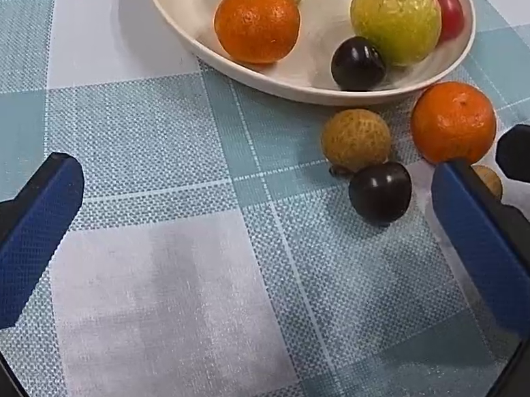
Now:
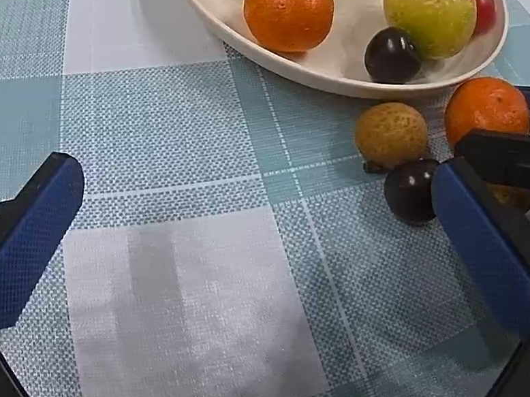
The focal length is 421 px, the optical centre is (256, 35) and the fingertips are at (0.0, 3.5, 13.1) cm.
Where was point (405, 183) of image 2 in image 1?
[369, 185]
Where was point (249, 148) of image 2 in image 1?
[220, 155]
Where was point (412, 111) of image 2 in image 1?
[375, 116]
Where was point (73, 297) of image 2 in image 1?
[58, 294]
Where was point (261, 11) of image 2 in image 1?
[230, 25]
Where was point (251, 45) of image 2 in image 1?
[218, 58]
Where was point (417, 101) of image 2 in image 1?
[382, 107]
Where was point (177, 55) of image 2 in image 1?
[153, 69]
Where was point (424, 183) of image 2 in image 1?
[387, 185]
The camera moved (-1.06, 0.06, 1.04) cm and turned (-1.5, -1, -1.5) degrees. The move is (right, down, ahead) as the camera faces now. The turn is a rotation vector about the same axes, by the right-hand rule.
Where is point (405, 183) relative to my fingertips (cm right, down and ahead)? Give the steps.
Same point in image 1: (369, 185)
Lens distortion: too large to triangulate
Depth ≈ 13.9 cm
Right of the camera ≈ 5.4 cm
Down from the camera ≈ 5.4 cm
From the fingertips = (right, down, depth) - fingertips = (5.4, 5.4, 13.9) - (0.0, 3.5, 13.1) = (5.4, 1.9, 0.8) cm
Would the fingertips close on that exact spot? no
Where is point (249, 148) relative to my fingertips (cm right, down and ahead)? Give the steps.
Same point in image 1: (220, 155)
Lens distortion: small
Corrected for the turn = (220, 155) rotated by (1.5, 1, 1.5) degrees = (225, 142)
Disparity in x = 225 - 249 = -24 px
Pixels from centre = 225 - 256 = -31 px
Depth = (focal length * move right - pixels from centre * move ahead) / disparity = (421 * (-1.06) - (-31) * 1.04) / (-24) = (-446.26 - (-32.24)) / (-24) = -414.02 / (-24) = 17.3 cm
Right of the camera ≈ -0.3 cm
Down from the camera ≈ 4.8 cm
From the fingertips = (right, down, depth) - fingertips = (-0.3, 4.8, 17.3) - (0.0, 3.5, 13.1) = (-0.3, 1.3, 4.2) cm
Would the fingertips close on that exact spot? no
